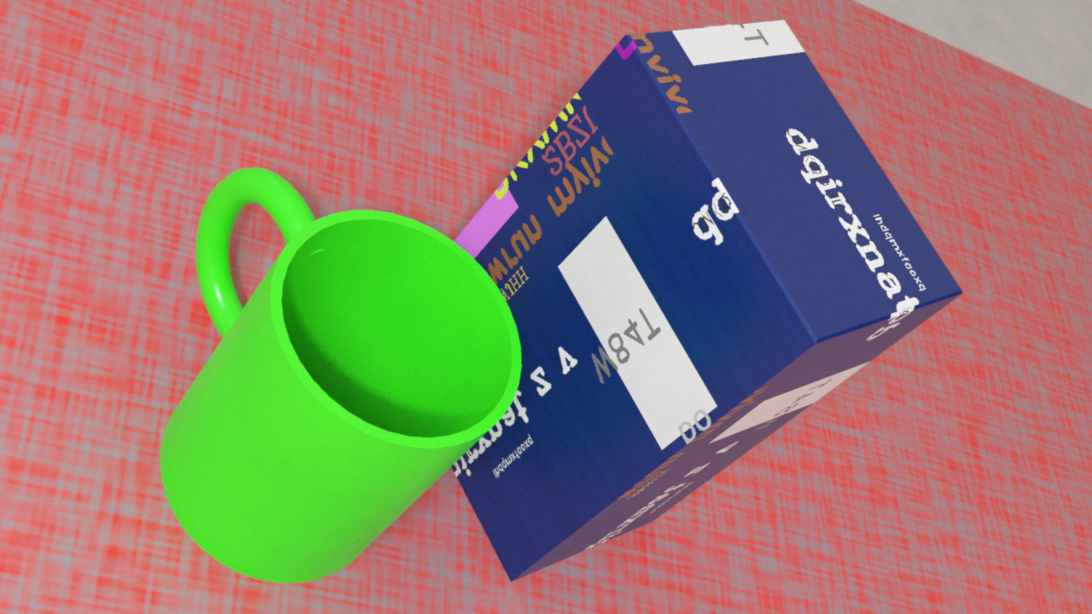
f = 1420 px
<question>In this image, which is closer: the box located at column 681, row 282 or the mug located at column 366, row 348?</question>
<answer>box</answer>
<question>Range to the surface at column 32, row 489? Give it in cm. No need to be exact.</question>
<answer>40</answer>
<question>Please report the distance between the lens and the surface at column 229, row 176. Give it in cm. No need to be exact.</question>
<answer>41</answer>
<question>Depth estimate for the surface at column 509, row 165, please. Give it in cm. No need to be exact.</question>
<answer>56</answer>
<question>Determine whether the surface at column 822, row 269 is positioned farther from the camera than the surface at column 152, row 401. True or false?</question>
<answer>False.</answer>
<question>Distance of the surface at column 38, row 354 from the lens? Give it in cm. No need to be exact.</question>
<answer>42</answer>
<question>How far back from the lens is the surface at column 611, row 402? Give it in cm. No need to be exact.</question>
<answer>41</answer>
